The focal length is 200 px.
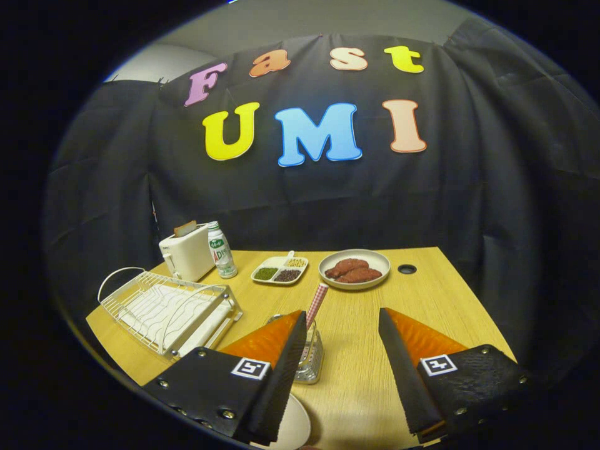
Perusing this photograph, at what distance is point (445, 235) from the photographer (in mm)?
753

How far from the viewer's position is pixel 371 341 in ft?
0.939

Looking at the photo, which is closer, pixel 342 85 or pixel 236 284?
pixel 236 284

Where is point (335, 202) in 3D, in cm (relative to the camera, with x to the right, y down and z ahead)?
(14.5, -10.8, 82.7)

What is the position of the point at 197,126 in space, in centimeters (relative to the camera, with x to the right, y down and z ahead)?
(-56.0, -56.6, 83.2)

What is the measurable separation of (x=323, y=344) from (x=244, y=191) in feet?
2.502

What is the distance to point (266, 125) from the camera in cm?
79.7

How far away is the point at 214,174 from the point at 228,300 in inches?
27.55

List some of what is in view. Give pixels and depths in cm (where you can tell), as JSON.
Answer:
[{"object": "basket", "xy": [311, 356], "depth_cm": 21.7}, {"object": "plate", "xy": [291, 428]}, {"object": "dish rack", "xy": [167, 306]}]

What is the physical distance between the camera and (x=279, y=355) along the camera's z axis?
0.082m

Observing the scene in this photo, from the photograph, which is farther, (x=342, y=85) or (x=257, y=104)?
(x=257, y=104)

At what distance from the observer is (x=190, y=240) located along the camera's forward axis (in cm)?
58.8

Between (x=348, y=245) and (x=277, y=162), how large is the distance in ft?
1.665

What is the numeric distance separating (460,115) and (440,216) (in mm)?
569

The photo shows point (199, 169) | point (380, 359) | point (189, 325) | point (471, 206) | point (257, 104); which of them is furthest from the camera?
point (199, 169)

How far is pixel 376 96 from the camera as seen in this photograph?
2.235 ft

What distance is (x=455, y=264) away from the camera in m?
0.744

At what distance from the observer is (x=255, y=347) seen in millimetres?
90
